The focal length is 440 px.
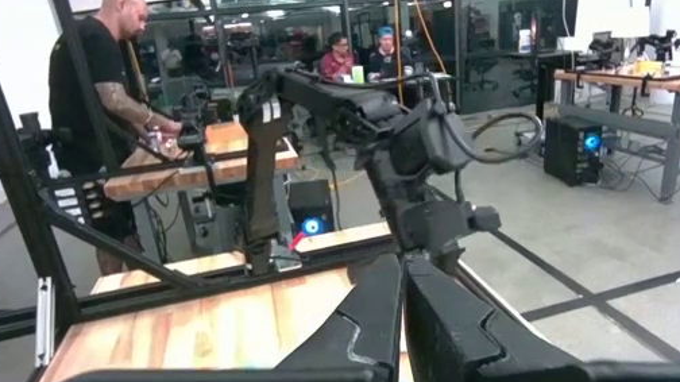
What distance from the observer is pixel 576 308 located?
2012mm

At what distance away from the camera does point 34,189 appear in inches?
29.85

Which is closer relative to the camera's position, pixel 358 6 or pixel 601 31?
pixel 601 31

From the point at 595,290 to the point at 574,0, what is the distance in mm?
2599

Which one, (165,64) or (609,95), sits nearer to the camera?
(609,95)

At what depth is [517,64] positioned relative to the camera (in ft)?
16.468

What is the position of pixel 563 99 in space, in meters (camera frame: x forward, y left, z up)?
(3.618, -1.890, 0.776)

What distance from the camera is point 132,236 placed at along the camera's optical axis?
2.006 meters

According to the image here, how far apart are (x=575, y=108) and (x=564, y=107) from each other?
0.092 metres

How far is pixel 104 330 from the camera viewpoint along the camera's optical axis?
0.816 m

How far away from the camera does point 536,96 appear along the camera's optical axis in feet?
15.240

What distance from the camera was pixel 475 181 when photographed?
12.553 feet

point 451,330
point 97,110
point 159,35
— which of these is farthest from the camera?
point 159,35

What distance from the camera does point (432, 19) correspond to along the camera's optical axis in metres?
4.773

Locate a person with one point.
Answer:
(107, 99)

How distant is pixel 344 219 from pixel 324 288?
245.7 centimetres

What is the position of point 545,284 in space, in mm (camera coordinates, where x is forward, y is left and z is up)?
(2240, -1087, -490)

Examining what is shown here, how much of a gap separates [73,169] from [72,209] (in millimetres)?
187
